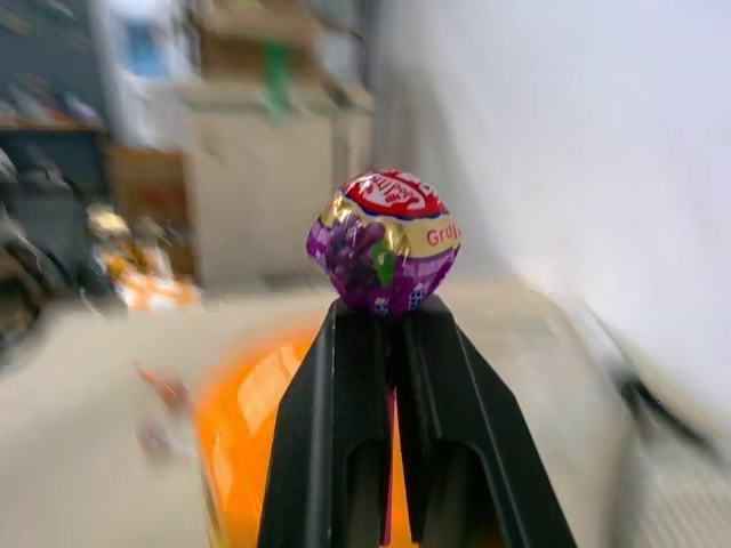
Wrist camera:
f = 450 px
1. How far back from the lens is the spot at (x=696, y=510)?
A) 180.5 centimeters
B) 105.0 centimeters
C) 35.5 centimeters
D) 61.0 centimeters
C
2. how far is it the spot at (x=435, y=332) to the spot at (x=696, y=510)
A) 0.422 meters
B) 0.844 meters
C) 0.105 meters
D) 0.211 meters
A
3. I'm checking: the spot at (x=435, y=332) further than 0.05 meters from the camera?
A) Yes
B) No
A
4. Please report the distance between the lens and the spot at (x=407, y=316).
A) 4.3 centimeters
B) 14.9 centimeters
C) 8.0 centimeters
C
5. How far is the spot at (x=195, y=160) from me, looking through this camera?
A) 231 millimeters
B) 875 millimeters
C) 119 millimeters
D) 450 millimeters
B
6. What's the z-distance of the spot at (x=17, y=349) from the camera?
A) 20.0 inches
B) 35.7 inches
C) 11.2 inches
A
